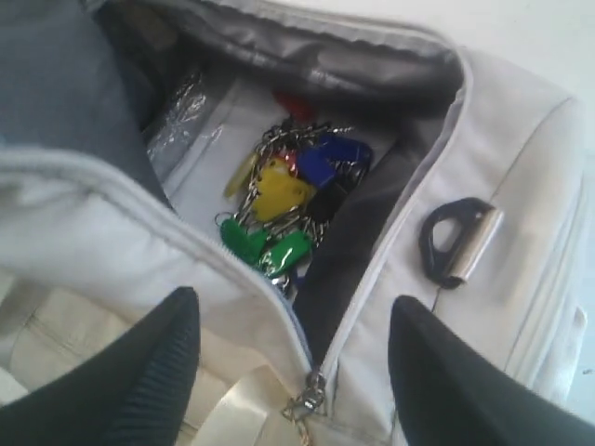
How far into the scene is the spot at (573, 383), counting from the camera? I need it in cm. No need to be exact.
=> 34 centimeters
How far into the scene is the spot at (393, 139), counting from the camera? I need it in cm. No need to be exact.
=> 40 centimeters
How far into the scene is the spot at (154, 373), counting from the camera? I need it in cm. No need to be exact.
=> 8 centimeters
